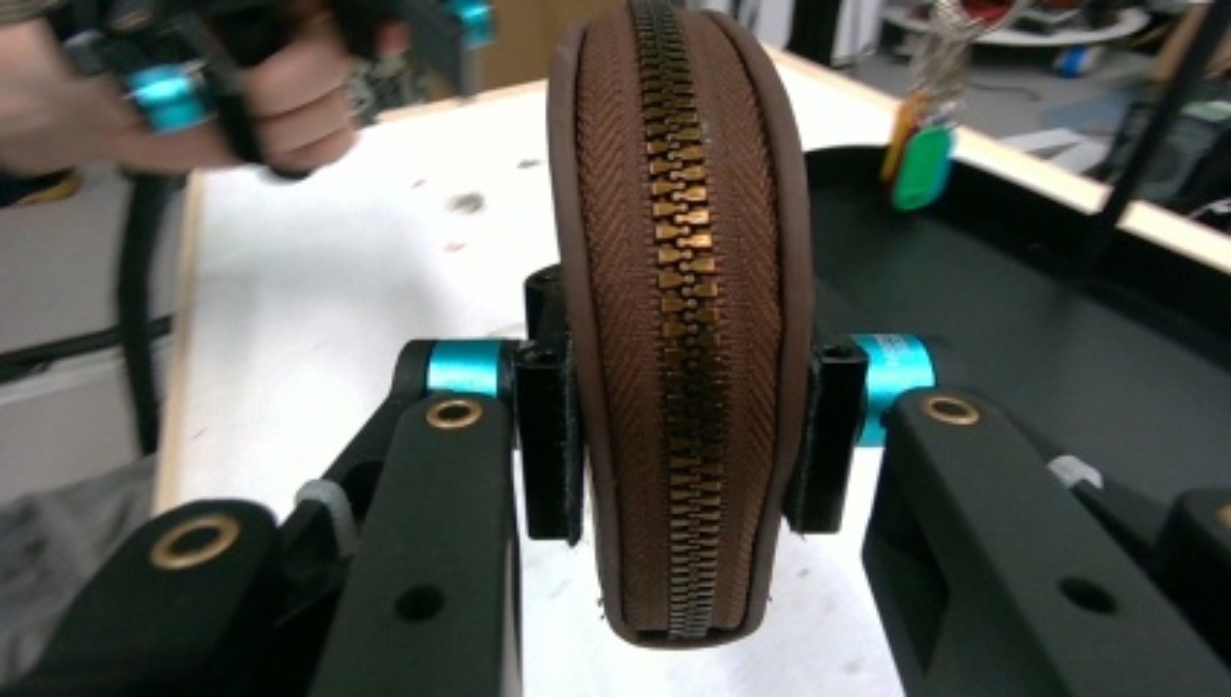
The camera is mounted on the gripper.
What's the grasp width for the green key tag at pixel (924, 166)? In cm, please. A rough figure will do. Approx. 3 cm
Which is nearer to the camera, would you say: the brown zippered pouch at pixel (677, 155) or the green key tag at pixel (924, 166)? The brown zippered pouch
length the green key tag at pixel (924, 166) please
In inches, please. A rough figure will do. Approx. 2 in
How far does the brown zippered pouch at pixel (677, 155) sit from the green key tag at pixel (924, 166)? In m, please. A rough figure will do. Approx. 0.33 m
